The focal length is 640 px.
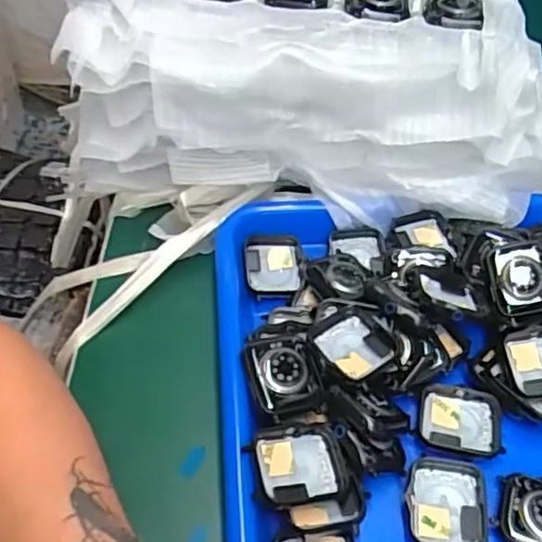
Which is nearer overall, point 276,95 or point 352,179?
point 276,95

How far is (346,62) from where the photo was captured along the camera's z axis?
36.4 cm

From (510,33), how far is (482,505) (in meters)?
0.257

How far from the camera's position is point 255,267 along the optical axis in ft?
1.327

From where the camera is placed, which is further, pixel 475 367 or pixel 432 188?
pixel 432 188

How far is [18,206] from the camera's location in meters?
1.149

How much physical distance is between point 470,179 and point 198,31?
19.1 cm

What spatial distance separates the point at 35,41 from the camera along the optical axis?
1.455m

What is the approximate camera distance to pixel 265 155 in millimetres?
407

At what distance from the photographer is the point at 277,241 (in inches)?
16.20

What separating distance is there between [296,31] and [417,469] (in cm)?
24.9

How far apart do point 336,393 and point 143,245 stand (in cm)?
16.8

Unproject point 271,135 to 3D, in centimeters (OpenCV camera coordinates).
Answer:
(0.1, -8.4, 39.3)

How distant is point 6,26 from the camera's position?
1.452 metres

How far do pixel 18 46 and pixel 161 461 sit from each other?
55.46 inches

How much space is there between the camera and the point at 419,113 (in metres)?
0.370

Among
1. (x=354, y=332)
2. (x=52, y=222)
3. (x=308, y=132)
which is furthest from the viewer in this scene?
(x=52, y=222)

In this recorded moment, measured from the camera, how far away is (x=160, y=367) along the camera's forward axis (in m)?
0.375

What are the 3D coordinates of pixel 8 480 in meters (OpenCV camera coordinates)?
(-0.099, 0.080, 0.259)

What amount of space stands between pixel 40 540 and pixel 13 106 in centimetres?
153.4

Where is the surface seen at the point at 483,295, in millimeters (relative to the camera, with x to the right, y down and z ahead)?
(126, 14, 372)

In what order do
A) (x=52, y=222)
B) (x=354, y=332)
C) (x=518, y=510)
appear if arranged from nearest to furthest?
(x=518, y=510)
(x=354, y=332)
(x=52, y=222)
